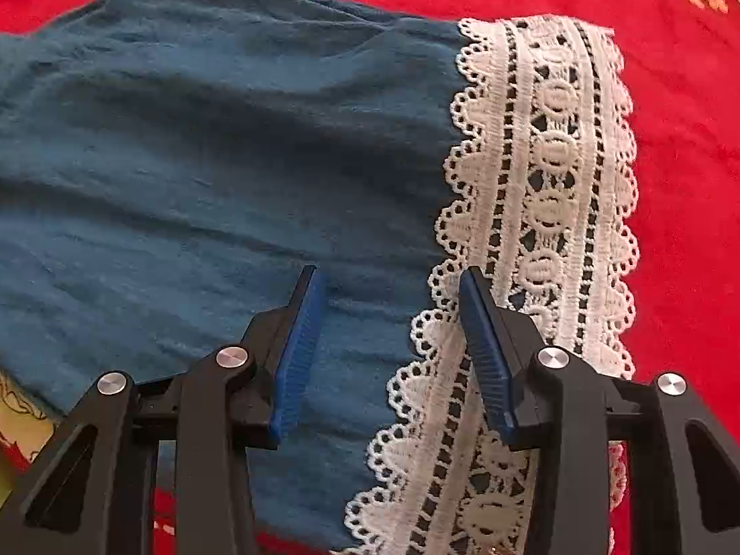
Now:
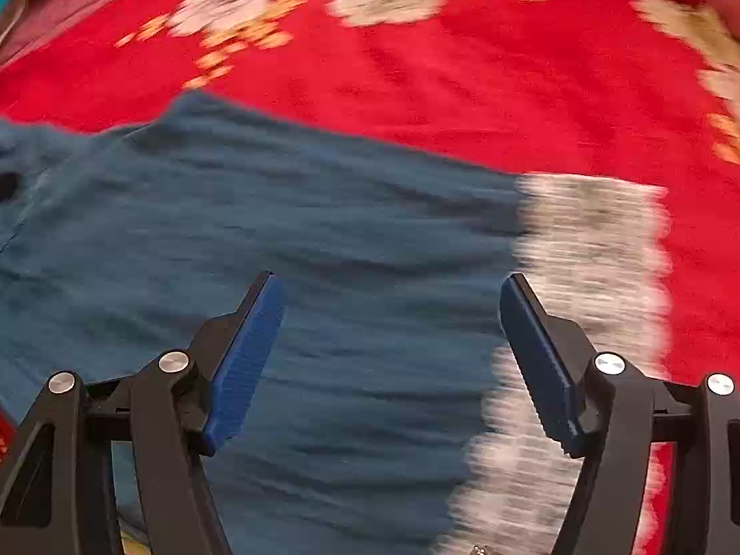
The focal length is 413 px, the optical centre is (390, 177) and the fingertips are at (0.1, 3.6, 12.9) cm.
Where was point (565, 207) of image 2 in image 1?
[517, 33]
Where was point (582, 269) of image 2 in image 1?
[537, 95]
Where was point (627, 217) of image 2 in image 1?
[583, 44]
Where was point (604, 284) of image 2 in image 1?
[561, 115]
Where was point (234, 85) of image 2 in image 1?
out of view
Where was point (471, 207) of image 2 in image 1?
[420, 33]
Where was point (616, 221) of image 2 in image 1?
[572, 47]
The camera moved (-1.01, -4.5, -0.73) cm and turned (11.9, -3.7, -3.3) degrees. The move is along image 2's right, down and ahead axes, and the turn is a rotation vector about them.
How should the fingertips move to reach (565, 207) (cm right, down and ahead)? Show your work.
Same point in image 1: (517, 33)
Lens distortion: too large to triangulate
Depth by eye ≈ 18.2 cm
Right of the camera ≈ 8.2 cm
Down from the camera ≈ 1.4 cm
From the fingertips = (right, down, depth) - fingertips = (8.2, 1.4, 18.2) - (0.1, 3.6, 12.9) = (8.1, -2.2, 5.3) cm
Between the fingers? no
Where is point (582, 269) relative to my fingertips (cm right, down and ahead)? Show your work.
Same point in image 1: (537, 95)
Lens distortion: too large to triangulate
Depth by eye ≈ 16.1 cm
Right of the camera ≈ 8.3 cm
Down from the camera ≈ 3.9 cm
From the fingertips = (right, down, depth) - fingertips = (8.3, 3.9, 16.1) - (0.1, 3.6, 12.9) = (8.2, 0.3, 3.2) cm
Between the fingers? no
